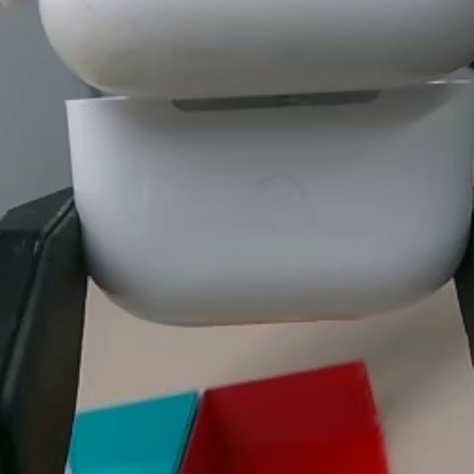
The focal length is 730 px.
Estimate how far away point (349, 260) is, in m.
0.085
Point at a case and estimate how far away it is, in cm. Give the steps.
Location: (271, 210)
Edge pixels: (80, 215), (472, 198)
Apparent size = sqrt((472 - 80)^2 + (215 - 198)^2) = 392 px
True size ≈ 4.7 cm
Distance = focal length * true size / apparent size = 730 * 4.7 / 392 = 8.8 cm
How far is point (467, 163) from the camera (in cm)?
8.7
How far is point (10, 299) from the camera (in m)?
0.069
